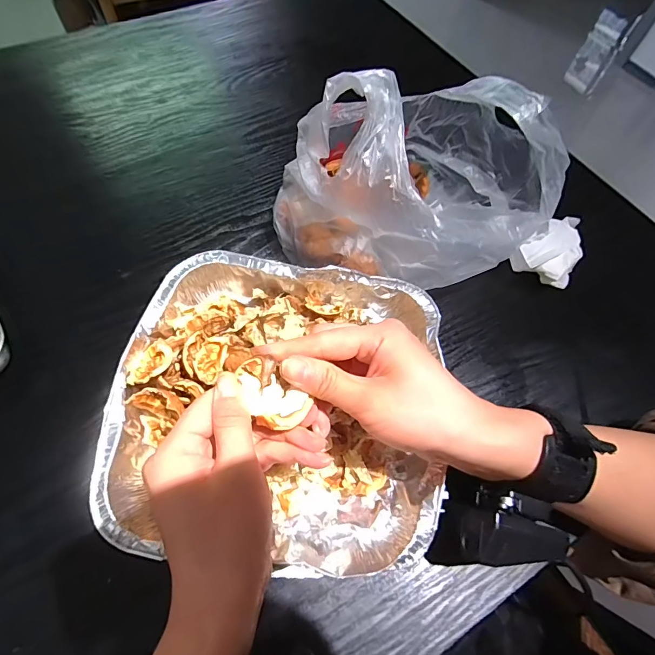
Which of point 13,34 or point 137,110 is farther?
point 13,34

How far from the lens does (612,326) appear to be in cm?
36.1

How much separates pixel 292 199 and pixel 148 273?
0.150 m

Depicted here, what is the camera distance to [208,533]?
0.177 metres

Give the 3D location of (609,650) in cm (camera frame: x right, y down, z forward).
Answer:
(32.8, 37.6, 45.5)

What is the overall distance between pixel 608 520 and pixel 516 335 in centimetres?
15.8

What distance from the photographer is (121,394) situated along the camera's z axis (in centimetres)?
26.9

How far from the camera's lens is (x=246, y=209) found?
15.86 inches

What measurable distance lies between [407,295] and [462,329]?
0.226 ft

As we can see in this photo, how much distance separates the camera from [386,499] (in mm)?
275

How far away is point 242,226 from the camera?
39.3 centimetres

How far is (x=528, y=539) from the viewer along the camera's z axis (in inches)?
8.95

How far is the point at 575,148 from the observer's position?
231.2cm

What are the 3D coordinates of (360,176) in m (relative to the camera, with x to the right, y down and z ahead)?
(0.021, -0.097, 0.251)

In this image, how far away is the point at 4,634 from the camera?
0.779 feet

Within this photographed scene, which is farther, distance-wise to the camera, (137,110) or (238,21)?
(238,21)

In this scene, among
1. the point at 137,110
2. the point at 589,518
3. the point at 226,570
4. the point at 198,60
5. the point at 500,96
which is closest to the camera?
the point at 226,570

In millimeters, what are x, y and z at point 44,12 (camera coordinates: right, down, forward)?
(-1328, -1478, 1836)

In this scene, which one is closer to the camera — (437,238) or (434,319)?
(437,238)

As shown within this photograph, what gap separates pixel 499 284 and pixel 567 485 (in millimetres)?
198

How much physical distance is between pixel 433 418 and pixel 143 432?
0.201m

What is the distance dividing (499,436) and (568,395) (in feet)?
0.508

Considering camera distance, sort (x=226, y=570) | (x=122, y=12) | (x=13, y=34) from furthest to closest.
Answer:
(x=13, y=34) > (x=122, y=12) > (x=226, y=570)
